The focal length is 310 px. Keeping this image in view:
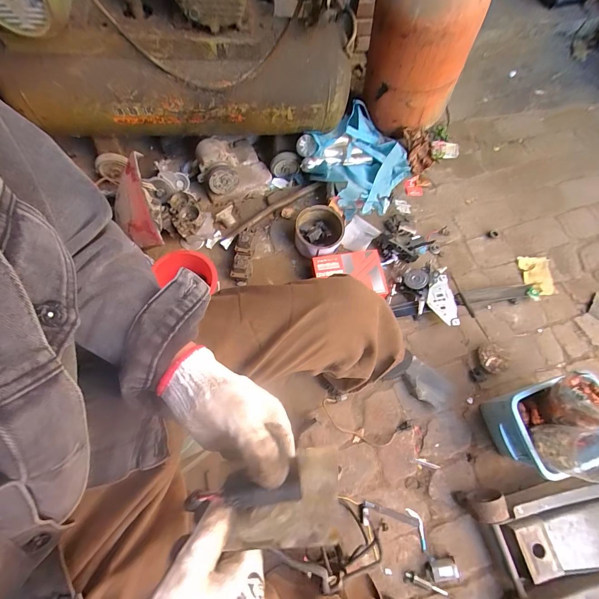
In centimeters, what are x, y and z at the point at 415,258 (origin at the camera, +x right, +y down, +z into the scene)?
(37.8, -13.3, 100.2)

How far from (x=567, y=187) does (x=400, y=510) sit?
1.303m

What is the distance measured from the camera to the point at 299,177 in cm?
109.0

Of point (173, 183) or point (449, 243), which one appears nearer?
point (173, 183)

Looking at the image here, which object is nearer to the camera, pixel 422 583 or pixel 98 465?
pixel 98 465

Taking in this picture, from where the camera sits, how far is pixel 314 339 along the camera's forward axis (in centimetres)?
43.7

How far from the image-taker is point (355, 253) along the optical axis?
986 mm

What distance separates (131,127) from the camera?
84.7 centimetres

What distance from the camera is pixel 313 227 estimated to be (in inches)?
39.59

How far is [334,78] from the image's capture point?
0.865 m

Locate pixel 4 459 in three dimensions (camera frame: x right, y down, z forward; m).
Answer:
(-0.146, 0.079, 0.153)

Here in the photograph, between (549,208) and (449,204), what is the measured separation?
1.266 feet

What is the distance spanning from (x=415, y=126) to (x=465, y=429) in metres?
1.020

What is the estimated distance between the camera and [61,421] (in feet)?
0.580

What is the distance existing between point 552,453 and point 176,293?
0.858 meters

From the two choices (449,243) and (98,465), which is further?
(449,243)

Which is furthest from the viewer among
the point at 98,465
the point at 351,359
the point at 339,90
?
the point at 339,90

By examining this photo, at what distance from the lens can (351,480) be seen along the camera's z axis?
800 mm

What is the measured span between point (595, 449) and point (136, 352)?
3.262 ft

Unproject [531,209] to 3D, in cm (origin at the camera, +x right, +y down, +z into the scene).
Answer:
(85.6, -33.1, 114.0)

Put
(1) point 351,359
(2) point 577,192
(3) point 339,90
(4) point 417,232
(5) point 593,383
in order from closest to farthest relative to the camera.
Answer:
(1) point 351,359
(5) point 593,383
(3) point 339,90
(4) point 417,232
(2) point 577,192

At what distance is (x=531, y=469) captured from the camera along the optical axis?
819 millimetres

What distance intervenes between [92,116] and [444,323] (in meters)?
1.128
